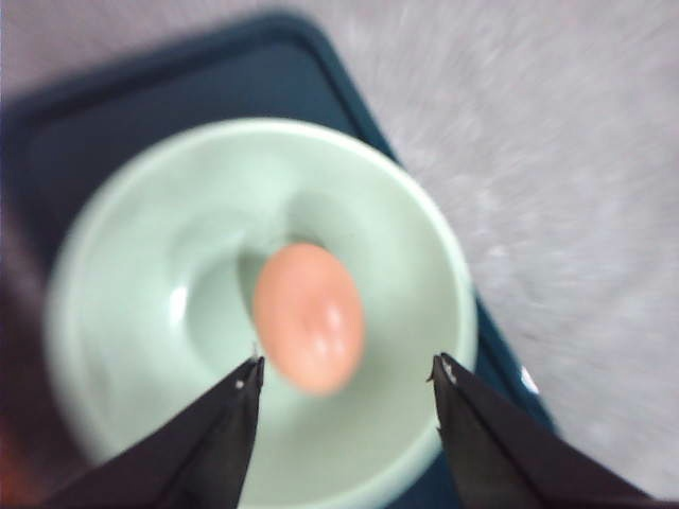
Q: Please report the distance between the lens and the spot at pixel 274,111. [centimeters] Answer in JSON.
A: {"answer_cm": 24.3}
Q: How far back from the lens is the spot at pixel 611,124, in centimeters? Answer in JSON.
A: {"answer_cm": 30.1}
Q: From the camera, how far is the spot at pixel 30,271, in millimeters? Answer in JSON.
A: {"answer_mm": 199}
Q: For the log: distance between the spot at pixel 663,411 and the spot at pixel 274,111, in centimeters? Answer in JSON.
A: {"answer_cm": 26.4}
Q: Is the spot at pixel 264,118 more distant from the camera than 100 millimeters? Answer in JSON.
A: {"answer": true}
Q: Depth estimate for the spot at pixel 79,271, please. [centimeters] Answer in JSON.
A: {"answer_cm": 14.8}
